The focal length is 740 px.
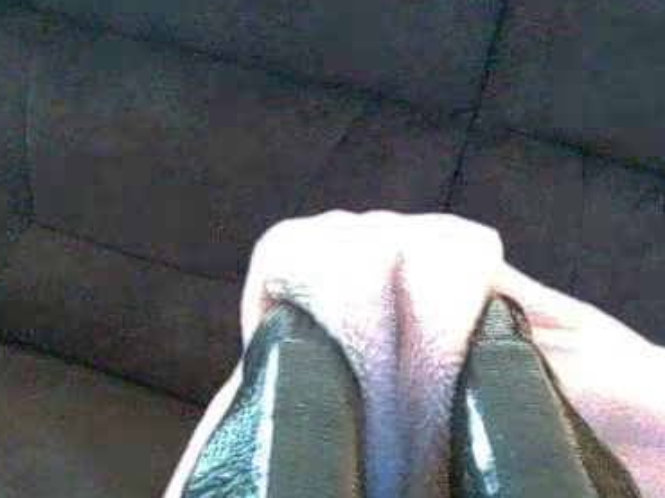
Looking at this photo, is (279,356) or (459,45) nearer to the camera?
(279,356)

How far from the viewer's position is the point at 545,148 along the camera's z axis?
2.009ft

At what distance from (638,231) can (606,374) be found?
527 mm

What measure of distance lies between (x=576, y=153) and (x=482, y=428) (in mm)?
583

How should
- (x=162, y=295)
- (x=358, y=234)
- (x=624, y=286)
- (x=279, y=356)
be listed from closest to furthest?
(x=279, y=356) → (x=358, y=234) → (x=624, y=286) → (x=162, y=295)

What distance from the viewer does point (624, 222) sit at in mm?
592

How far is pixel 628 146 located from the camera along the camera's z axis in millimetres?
589

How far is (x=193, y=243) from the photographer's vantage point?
65.8 centimetres

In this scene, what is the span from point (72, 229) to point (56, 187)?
41mm

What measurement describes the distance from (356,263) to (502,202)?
0.55 meters

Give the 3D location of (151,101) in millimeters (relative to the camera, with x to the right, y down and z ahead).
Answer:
(-163, -133, 664)

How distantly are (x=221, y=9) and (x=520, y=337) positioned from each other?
24.13 inches

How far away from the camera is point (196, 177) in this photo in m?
0.66

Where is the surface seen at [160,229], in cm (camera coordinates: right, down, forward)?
(-15.5, -1.8, 66.3)

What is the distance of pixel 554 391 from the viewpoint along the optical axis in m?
0.07

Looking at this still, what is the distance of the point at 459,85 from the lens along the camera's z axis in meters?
0.62

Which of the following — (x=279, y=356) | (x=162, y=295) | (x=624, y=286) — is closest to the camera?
(x=279, y=356)

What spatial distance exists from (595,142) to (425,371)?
57.3cm

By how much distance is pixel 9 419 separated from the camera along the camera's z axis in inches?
24.09

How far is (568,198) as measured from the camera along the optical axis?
1.982 feet

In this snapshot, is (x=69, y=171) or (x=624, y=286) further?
(x=69, y=171)

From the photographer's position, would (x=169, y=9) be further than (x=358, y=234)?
Yes

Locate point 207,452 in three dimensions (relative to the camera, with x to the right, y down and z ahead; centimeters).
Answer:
(-1.1, 1.8, 6.4)
